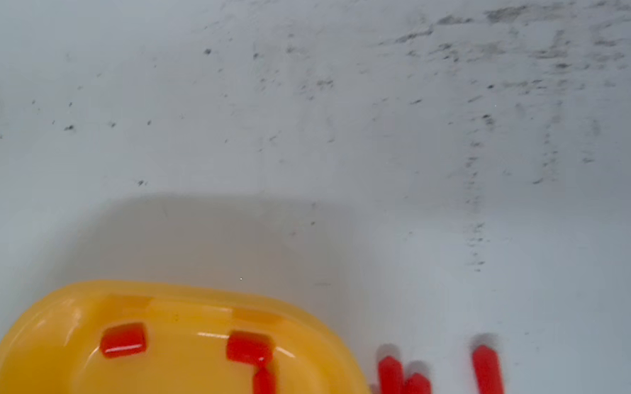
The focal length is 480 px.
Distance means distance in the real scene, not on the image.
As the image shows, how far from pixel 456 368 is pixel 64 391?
20.4 cm

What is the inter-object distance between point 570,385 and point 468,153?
0.120m

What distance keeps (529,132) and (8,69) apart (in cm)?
31.2

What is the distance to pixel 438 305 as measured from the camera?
26.5 centimetres

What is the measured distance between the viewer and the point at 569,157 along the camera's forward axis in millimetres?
294

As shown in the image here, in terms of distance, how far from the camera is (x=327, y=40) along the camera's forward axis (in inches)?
11.87

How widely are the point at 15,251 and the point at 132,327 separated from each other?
0.086 metres

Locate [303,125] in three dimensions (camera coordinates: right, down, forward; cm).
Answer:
(-1.0, -3.8, 28.5)

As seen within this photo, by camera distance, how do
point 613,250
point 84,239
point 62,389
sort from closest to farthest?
1. point 62,389
2. point 84,239
3. point 613,250

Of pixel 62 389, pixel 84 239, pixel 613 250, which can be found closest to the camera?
pixel 62 389

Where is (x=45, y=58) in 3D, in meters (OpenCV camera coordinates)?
(-0.172, -0.083, 0.282)

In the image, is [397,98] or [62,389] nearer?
[62,389]

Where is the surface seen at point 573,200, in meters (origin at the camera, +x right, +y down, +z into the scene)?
(0.130, 0.004, 0.287)

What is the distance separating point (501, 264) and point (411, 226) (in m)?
0.048

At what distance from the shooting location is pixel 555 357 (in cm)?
26.4

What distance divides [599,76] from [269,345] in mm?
228

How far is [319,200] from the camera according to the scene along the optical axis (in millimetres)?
274

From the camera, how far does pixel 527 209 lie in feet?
0.930

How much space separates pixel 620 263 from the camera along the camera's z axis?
11.03 inches

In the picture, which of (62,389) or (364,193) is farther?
(364,193)

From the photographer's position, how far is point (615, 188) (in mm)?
291

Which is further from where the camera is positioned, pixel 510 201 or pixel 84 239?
pixel 510 201

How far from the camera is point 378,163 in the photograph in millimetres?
283
